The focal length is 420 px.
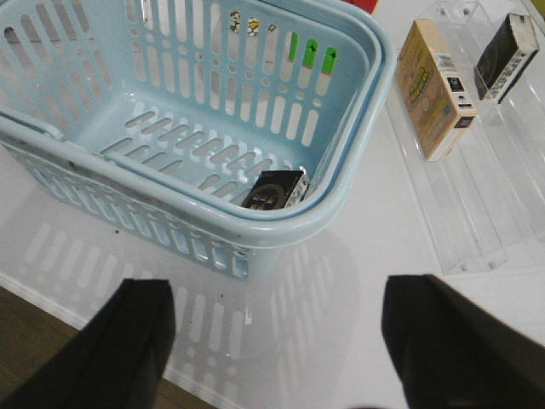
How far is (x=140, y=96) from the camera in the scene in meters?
0.509

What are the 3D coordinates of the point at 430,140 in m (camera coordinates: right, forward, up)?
(0.187, 0.490, 0.063)

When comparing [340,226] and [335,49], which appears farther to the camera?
[340,226]

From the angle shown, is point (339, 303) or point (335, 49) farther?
point (339, 303)

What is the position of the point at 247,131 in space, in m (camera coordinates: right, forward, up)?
(-0.026, 0.488, 0.073)

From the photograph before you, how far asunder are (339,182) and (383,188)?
0.804 feet

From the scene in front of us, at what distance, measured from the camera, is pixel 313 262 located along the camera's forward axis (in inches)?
16.89

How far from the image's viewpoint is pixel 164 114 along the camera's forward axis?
500 mm

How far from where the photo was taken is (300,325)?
395mm

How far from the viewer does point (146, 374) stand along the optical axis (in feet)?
0.279

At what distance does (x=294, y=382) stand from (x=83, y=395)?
32.9 centimetres

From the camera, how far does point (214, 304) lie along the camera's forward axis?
15.61 inches

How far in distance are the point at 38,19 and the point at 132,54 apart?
4.57 inches

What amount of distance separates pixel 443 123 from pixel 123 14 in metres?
0.357

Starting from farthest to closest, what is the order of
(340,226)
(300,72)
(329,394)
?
(340,226) > (300,72) > (329,394)

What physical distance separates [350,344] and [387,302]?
0.305 m

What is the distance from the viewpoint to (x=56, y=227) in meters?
0.421

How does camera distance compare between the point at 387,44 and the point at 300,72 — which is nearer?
the point at 387,44

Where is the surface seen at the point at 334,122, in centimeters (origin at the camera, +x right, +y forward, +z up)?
(6.3, 41.1, 7.1)

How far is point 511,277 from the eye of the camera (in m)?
0.442

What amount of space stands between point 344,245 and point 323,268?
0.036m

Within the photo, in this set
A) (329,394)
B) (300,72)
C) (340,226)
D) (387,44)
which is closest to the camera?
(387,44)

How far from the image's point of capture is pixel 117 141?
47.3 cm
